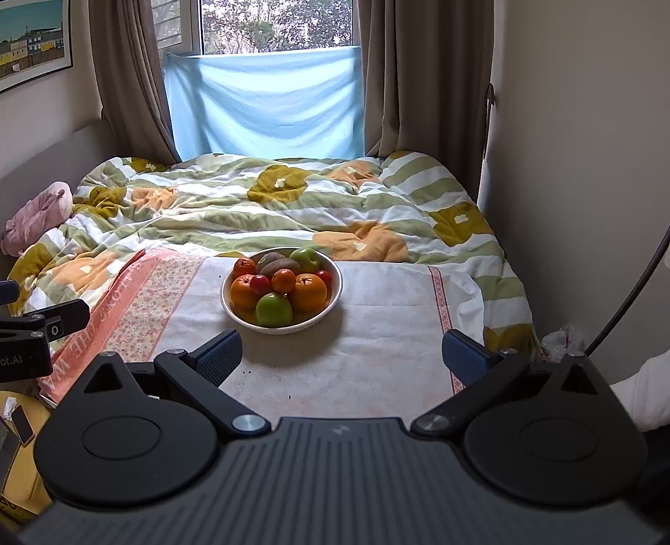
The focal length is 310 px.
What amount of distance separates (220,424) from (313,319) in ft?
1.252

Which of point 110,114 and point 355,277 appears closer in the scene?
point 355,277

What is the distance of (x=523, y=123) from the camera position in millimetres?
950

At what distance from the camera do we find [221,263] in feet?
1.950

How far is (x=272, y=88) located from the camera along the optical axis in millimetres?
1442

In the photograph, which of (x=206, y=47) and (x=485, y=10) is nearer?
(x=485, y=10)

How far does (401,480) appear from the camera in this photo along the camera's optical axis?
0.141 ft

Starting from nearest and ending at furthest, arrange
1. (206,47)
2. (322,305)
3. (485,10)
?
1. (322,305)
2. (485,10)
3. (206,47)

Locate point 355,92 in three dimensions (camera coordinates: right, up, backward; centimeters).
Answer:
(10.4, 93.2, -143.4)

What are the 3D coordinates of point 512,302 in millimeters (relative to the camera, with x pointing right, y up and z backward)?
(434, -78, -679)

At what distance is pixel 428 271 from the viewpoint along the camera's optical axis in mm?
555

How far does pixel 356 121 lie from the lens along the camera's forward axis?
5.025 ft

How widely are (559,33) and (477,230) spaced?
756mm

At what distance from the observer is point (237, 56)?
1.321 metres

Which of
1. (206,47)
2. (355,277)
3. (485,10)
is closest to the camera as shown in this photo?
(355,277)

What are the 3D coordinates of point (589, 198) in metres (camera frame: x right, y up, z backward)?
(0.703, 0.193, -0.633)

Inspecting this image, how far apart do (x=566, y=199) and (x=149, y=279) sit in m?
1.127

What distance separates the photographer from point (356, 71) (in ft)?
4.456

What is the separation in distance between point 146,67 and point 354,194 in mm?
1349

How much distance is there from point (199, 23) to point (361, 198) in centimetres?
139.1

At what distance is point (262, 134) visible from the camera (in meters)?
1.594

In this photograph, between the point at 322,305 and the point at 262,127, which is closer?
the point at 322,305

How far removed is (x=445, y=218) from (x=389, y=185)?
0.333 meters
